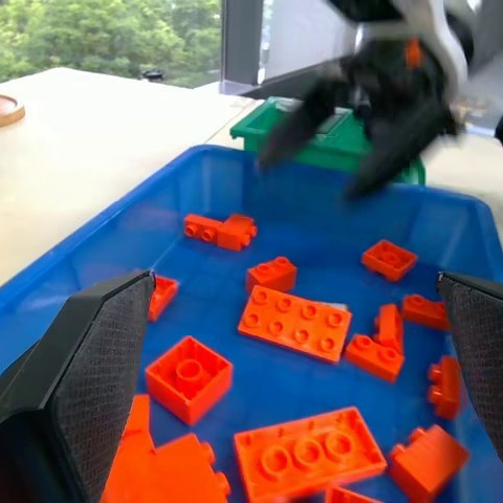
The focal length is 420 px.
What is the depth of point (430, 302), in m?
0.27
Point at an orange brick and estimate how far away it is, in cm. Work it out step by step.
Pixel: (290, 460)
Opposite edges: (241, 472), (374, 440)
Apparent size = sqrt((374 - 241)**2 + (472 - 440)**2) = 137 px
Physical size ~ 6.0 cm
Depth = focal length * physical size / apparent size = 420 * 6.0 / 137 = 18.4 cm
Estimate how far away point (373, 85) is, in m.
0.23
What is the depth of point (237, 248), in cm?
31.0
